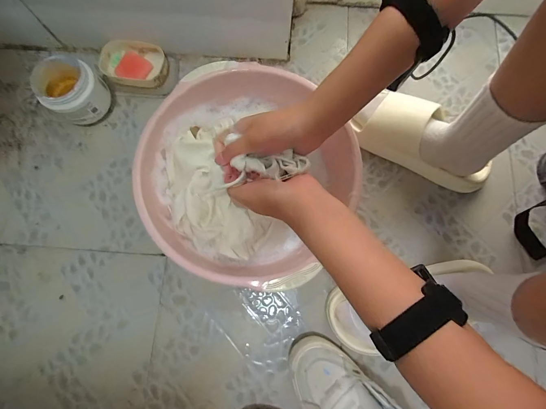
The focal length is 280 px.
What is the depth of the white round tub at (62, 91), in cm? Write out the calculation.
Edges: (34, 67), (110, 109)
True size: about 15.7 cm
Size in pixels = sqrt((110 - 34)^2 + (109 - 67)^2) = 87 px
Distance = focal length * true size / size in pixels = 280 * 15.7 / 87 = 50.5 cm
